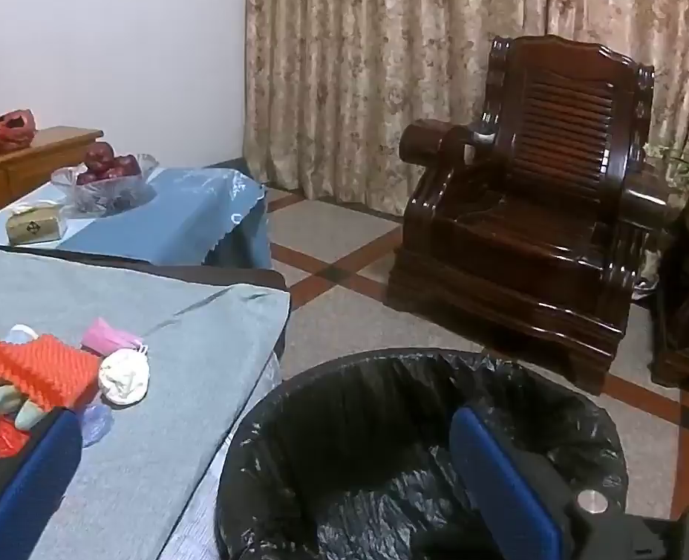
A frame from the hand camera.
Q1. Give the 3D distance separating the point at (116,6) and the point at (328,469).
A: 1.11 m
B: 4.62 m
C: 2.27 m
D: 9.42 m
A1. C

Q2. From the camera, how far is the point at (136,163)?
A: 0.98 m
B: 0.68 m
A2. A

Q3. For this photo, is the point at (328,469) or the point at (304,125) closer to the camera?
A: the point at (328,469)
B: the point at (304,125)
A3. A

